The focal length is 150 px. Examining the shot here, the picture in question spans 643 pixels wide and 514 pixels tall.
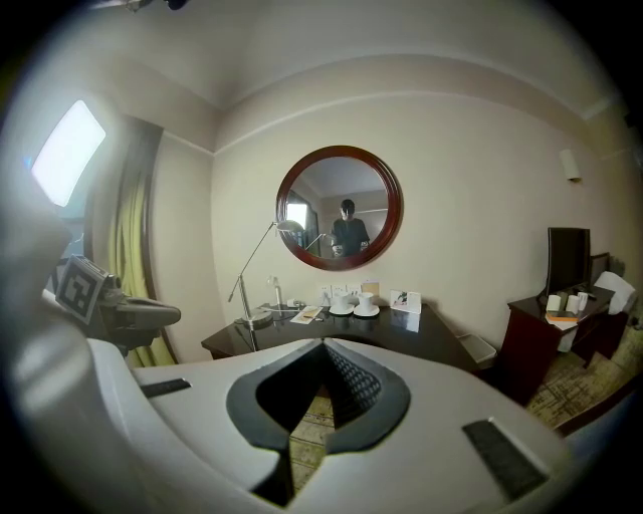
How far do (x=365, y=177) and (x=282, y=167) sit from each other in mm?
598

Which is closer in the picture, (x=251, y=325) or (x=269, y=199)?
(x=251, y=325)

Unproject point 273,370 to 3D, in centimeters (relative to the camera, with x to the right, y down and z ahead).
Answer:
(-2.3, 5.4, 6.3)

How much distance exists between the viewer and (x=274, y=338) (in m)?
0.643

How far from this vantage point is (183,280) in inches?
38.21

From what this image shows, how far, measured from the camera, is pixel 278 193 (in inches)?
39.44

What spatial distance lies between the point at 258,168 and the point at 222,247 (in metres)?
0.753

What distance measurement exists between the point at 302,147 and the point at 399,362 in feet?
4.074

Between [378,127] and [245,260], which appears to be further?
[245,260]

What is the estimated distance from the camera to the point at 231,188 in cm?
115.6

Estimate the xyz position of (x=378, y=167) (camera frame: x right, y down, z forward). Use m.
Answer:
(0.349, -0.565, 0.796)

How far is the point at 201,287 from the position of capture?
112.2 centimetres

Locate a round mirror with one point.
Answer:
(340,206)

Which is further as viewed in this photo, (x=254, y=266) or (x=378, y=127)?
(x=254, y=266)

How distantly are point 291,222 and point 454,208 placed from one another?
917 millimetres

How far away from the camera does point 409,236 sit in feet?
2.609

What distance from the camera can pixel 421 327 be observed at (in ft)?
1.876

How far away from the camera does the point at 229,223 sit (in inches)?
46.70
